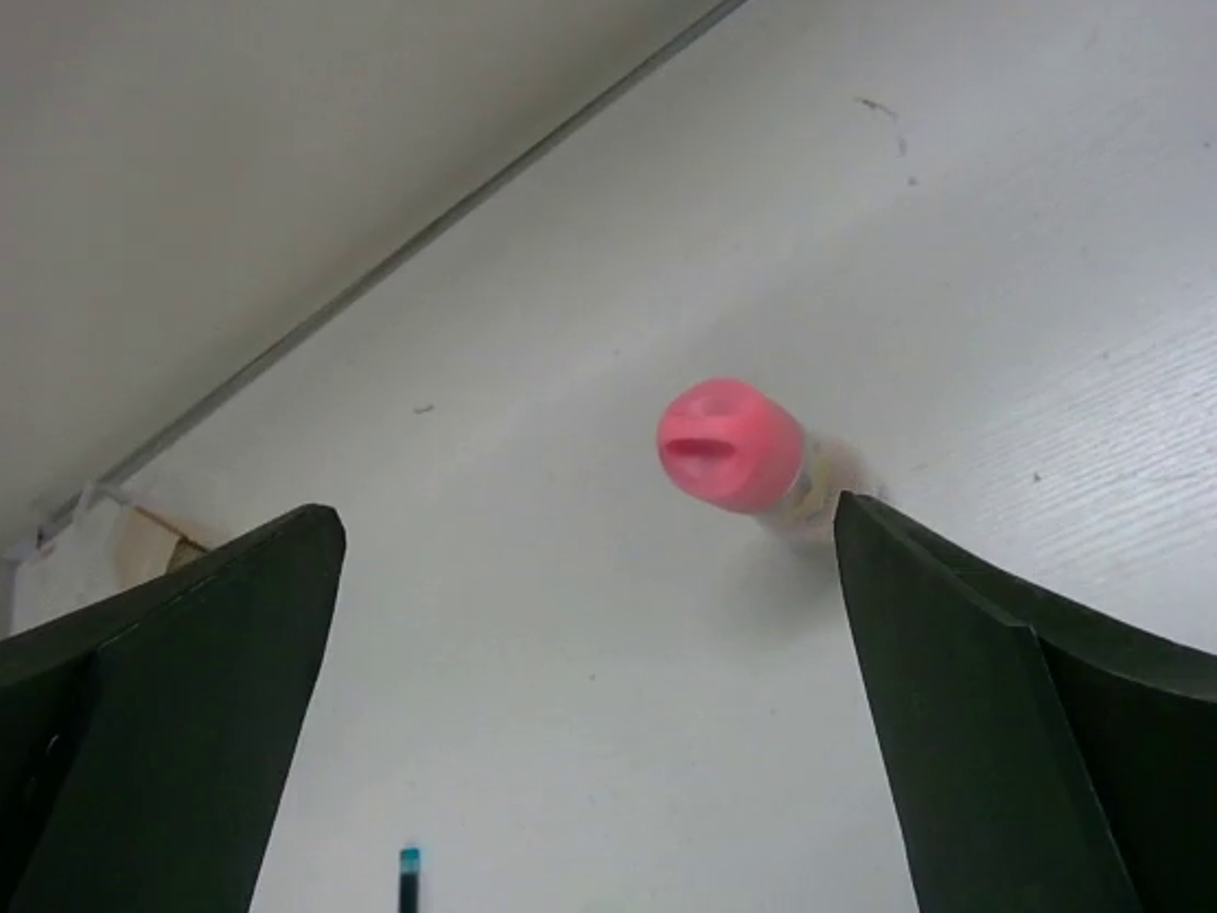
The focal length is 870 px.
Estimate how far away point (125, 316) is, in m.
0.61
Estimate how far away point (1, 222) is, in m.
0.52
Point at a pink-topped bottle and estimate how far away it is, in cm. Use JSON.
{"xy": [732, 445], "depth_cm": 27.8}
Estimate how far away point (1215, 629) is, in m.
0.30
